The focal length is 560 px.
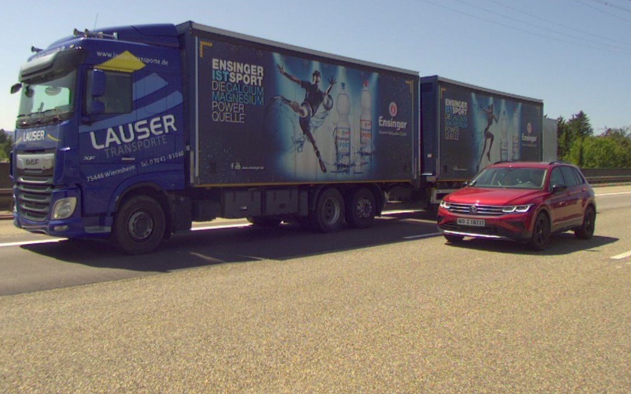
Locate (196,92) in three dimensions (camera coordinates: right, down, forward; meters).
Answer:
(-2.11, -1.78, 9.70)

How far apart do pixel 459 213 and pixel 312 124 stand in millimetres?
3396

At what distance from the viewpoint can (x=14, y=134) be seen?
9273mm

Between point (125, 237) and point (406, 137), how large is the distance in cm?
858

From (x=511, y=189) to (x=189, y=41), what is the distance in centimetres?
657

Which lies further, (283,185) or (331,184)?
(331,184)

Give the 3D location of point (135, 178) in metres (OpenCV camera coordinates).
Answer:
(-2.93, -0.28, 8.83)

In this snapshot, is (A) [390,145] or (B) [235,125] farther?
(A) [390,145]

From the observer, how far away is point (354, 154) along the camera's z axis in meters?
13.3

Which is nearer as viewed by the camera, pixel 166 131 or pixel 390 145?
pixel 166 131

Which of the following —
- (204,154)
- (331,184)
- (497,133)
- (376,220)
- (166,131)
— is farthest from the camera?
(497,133)

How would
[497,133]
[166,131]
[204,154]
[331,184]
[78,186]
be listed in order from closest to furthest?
1. [78,186]
2. [166,131]
3. [204,154]
4. [331,184]
5. [497,133]

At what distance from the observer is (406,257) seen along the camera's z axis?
9664 mm

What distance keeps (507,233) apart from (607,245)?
2451mm

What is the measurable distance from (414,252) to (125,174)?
16.9 feet

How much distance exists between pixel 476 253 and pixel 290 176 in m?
3.76

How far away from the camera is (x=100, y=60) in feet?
27.3

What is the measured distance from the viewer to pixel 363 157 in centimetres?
1359

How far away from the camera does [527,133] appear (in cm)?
2067

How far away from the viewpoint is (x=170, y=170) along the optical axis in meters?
9.36

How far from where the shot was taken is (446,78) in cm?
1647

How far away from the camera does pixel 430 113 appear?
16.3 metres

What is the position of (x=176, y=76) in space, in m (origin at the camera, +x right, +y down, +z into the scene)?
(-2.41, -2.02, 9.46)
